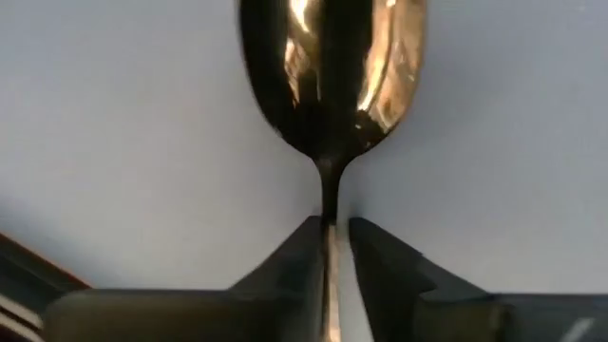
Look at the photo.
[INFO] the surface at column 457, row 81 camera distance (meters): 0.076
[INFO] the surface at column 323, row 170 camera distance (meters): 0.084
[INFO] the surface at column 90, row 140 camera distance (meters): 0.098
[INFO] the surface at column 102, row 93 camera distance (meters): 0.091
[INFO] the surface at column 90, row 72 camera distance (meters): 0.089
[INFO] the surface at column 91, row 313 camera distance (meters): 0.035
